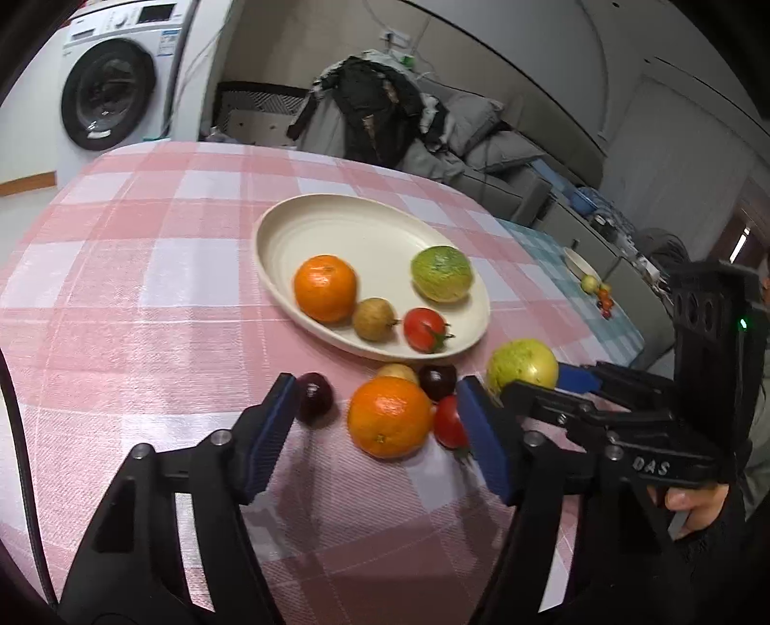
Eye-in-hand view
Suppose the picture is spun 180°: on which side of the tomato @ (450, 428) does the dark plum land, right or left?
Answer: Right.
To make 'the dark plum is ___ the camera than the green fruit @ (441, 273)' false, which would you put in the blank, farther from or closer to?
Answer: Farther from.
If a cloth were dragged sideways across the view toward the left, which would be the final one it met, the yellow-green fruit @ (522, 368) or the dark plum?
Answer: The dark plum.
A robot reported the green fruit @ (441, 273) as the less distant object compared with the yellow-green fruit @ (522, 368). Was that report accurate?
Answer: No.
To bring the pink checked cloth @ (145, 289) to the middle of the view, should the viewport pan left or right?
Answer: Left.
